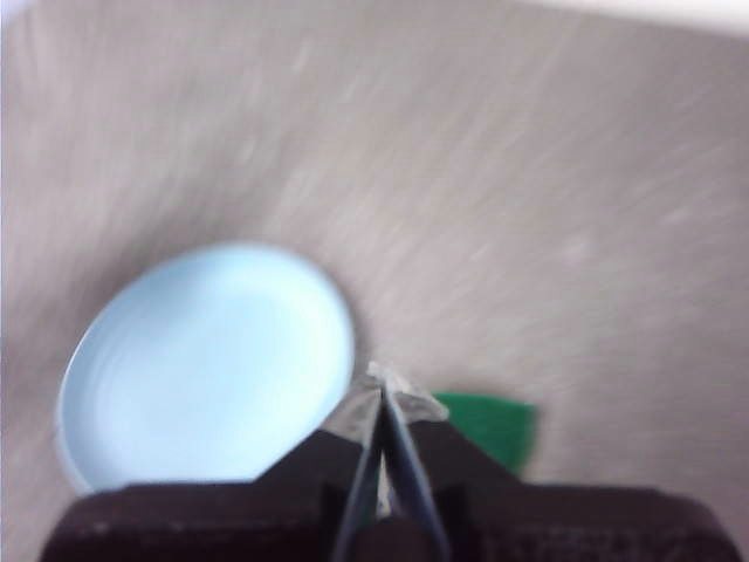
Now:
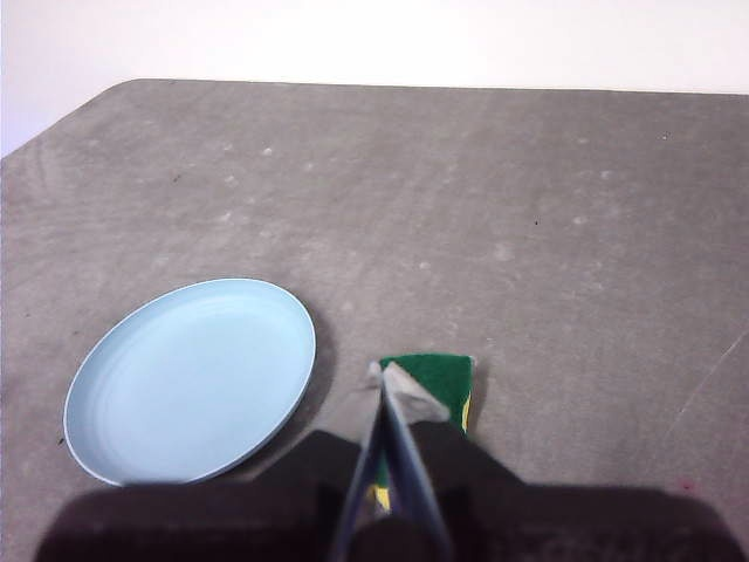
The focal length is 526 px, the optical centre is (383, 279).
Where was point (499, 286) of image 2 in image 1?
[571, 295]
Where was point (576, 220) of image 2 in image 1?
[672, 214]
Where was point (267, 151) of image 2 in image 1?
[298, 63]
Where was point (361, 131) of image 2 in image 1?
[413, 48]
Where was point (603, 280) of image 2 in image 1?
[698, 304]
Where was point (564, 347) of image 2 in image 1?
[644, 390]
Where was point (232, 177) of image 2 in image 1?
[255, 95]
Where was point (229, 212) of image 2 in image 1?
[252, 145]
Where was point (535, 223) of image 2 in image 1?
[621, 211]
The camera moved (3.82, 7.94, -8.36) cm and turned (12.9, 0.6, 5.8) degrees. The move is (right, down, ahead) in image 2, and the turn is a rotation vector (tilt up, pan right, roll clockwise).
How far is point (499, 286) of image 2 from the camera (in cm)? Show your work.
Match in image 1: (571, 295)
Lens distortion: small
Without the rotation = (571, 295) rotated by (-12.9, -0.6, -5.8) degrees = (577, 396)
Parallax in y = 396 − 286 = 110 px
Pixels from centre = 396 − 279 = 117 px
Depth = (focal length × move down − pixels from centre × move ahead) ÷ parallax = (526 × 7.94 − 117 × (-8.36)) ÷ 110 = (4176.44 − (-978.12)) ÷ 110 = 5154.56 ÷ 110 = 46.9 cm
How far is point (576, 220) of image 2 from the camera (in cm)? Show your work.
Match in image 1: (672, 214)
Lens distortion: small
Without the rotation = (672, 214) rotated by (-12.9, -0.6, -5.8) degrees = (661, 304)
Parallax in x = 661 − 576 = 85 px
Pixels from centre = 661 − 383 = 278 px
Depth = (focal length × move right − pixels from centre × move ahead) ÷ parallax = (526 × 3.82 − 278 × (-8.36)) ÷ 85 = (2009.32 − (-2324.08)) ÷ 85 = 4333.4 ÷ 85 = 51.0 cm
